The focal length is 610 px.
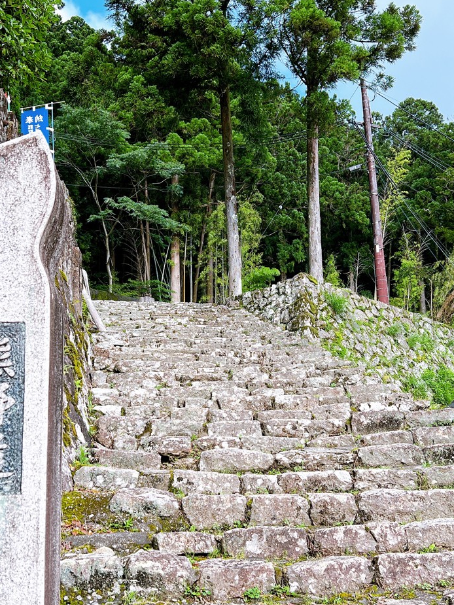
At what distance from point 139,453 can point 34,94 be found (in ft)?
60.3

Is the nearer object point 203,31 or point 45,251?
point 45,251

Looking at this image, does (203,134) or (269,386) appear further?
(203,134)

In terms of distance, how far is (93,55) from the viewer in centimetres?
2079

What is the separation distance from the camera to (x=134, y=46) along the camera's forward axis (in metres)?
17.9

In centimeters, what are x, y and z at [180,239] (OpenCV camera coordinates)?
(-168, -228, 2259)

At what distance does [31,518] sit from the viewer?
215 centimetres

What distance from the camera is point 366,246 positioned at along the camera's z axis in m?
27.8

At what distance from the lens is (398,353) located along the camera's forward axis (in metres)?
13.0

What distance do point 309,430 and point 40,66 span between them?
14.7 feet

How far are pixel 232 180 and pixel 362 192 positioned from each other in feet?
38.4

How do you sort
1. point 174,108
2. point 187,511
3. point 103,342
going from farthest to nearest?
1. point 174,108
2. point 103,342
3. point 187,511

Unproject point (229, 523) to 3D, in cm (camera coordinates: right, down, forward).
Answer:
(1, 136, 372)

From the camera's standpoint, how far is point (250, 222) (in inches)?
824

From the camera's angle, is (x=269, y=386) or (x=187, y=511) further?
(x=269, y=386)

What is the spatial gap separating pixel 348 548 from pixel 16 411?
215cm

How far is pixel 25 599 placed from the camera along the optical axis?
2081 mm

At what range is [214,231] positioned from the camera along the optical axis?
2116 cm

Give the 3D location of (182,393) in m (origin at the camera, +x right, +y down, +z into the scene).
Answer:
(-0.46, 0.95, 6.35)

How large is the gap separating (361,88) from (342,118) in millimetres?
11385

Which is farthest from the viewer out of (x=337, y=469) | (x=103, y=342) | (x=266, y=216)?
(x=266, y=216)

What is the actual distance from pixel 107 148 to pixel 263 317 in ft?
34.5

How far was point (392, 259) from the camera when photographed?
2968cm
